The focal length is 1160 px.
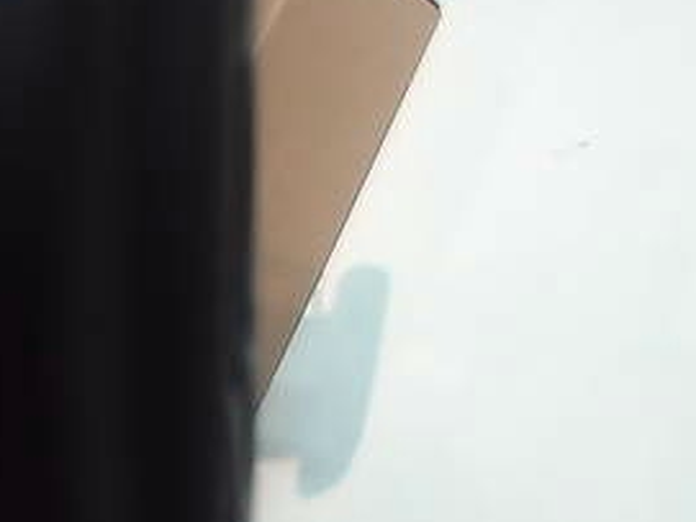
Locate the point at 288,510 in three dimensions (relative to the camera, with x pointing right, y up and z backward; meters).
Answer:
(-0.020, -0.082, -0.391)

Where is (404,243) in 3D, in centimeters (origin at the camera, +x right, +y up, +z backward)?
(2.0, 0.6, -41.5)

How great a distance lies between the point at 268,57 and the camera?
41.8 centimetres

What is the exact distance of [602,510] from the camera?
303mm

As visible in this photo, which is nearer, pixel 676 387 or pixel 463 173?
pixel 676 387

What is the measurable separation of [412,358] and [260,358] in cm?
6.9

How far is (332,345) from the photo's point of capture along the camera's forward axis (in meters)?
0.417

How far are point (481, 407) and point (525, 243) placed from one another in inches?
2.18

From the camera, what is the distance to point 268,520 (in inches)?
15.57

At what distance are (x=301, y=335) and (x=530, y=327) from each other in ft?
0.355

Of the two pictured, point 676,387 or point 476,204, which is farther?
point 476,204

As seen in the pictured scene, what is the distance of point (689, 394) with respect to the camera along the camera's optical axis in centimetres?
30.1

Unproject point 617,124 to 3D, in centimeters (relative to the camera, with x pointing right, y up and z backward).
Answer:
(8.4, 4.3, -36.7)

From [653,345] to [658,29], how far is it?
0.114 metres

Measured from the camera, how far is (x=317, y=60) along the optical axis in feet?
1.414

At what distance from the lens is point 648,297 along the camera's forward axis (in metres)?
0.325

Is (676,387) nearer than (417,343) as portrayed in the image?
Yes

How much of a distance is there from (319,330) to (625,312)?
0.432ft

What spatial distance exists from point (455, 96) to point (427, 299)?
89mm

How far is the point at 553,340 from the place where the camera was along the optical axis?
1.125 ft

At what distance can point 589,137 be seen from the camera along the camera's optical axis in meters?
0.374
